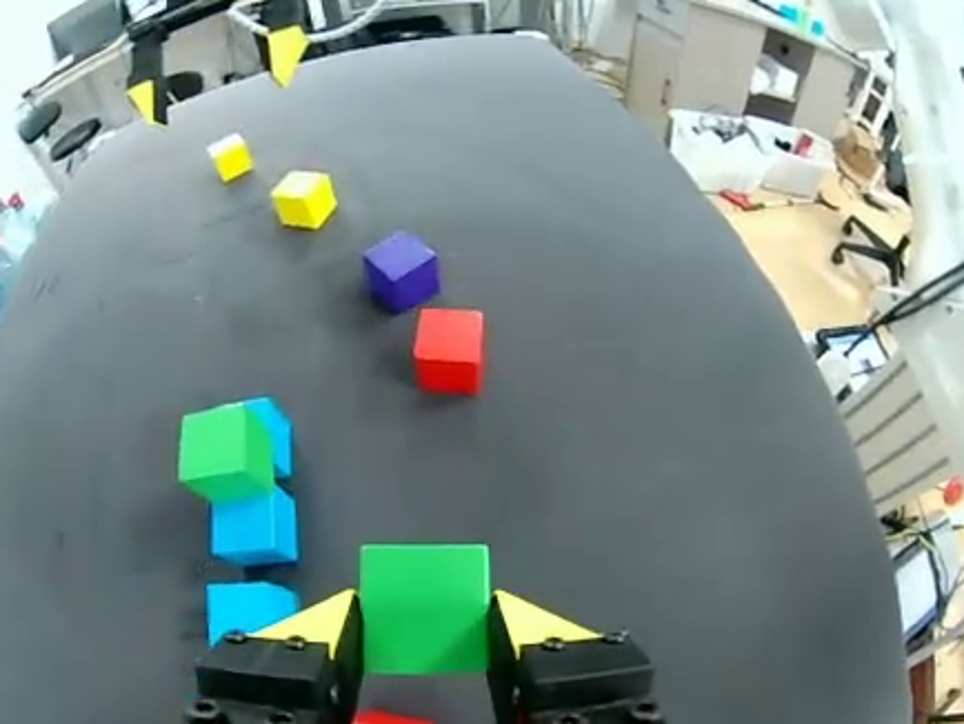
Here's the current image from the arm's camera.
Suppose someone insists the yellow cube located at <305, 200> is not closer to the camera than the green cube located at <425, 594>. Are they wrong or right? right
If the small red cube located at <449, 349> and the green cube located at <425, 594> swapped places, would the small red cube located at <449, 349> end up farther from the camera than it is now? no
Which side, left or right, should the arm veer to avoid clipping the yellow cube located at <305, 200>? right
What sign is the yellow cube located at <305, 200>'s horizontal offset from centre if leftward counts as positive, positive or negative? positive
